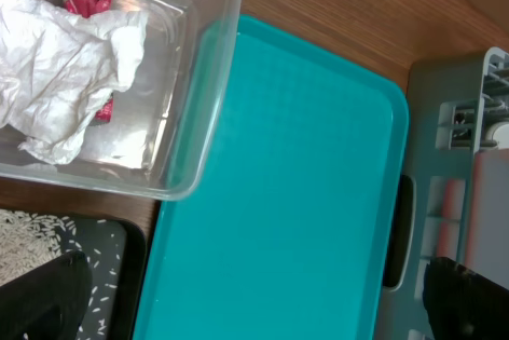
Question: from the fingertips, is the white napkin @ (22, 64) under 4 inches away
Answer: No.

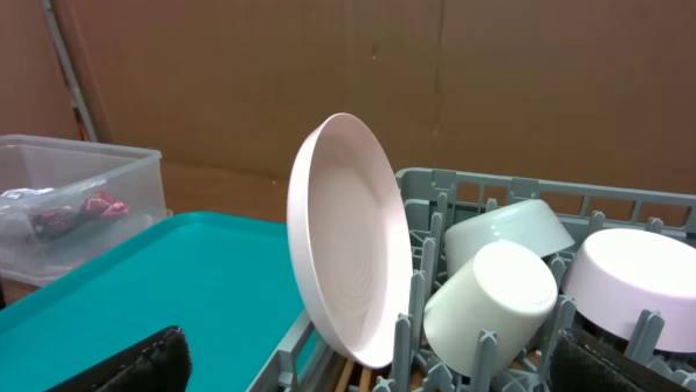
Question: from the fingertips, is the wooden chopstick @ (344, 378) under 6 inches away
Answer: No.

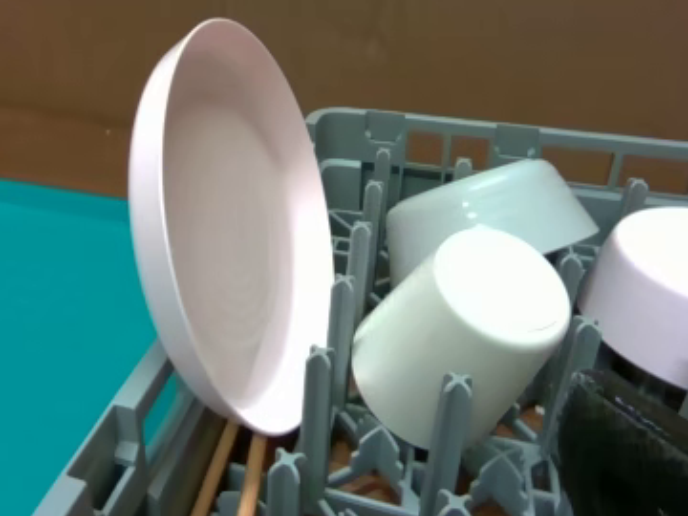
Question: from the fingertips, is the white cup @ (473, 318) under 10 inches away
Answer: Yes.

